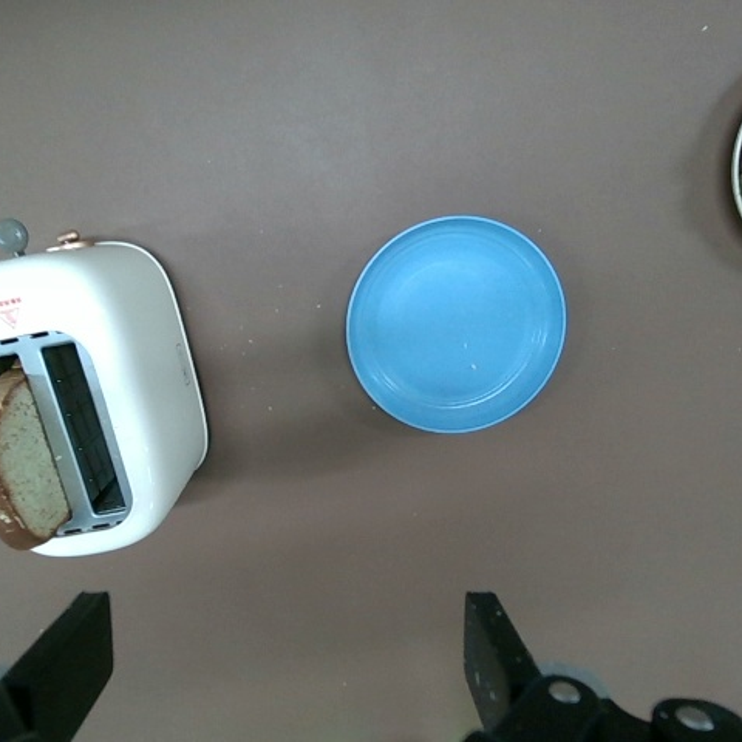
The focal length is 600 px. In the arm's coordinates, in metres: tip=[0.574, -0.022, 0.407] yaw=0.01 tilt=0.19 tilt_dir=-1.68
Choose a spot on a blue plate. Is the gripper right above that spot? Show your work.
Blue plate: pixel (458, 309)
Going straight down, the gripper lands at: (326, 321)
Error right in the image ≈ 0.121 m
Error up in the image ≈ 0.010 m
Image right, in the arm's axes = (cos(yaw), sin(yaw)) = (cos(0.01), sin(0.01)) = (1.000, 0.010)
Image up, in the arm's axes = (-sin(yaw), cos(yaw)) = (-0.010, 1.000)
Move = error right × image right + error up × image up = 0.121 × (1.000, 0.010) + 0.010 × (-0.010, 1.000) = (0.121, 0.011) m
Goal = tip + move = (0.574, -0.022) + (0.121, 0.011) = (0.695, -0.011) m
Length of the move = √(0.121² + 0.011²) = 0.121 m
Lined up (within 0.02 m)? 0.121 ≥ 0.02, so no
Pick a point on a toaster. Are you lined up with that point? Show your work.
Toaster: pixel (84, 313)
Going straight down, the gripper lands at: (326, 321)
Error right in the image ≈ -0.159 m
Error up in the image ≈ 0.039 m
Image right, in the arm's axes = (cos(yaw), sin(yaw)) = (cos(0.01), sin(0.01)) = (1.000, 0.010)
Image up, in the arm's axes = (-sin(yaw), cos(yaw)) = (-0.010, 1.000)
Move = error right × image right + error up × image up = -0.159 × (1.000, 0.010) + 0.039 × (-0.010, 1.000) = (-0.159, 0.037) m
Goal = tip + move = (0.574, -0.022) + (-0.159, 0.037) = (0.415, 0.015) m
Length of the move = √((-0.159)² + 0.037²) = 0.163 m
Lined up (within 0.02 m)? 0.163 ≥ 0.02, so no
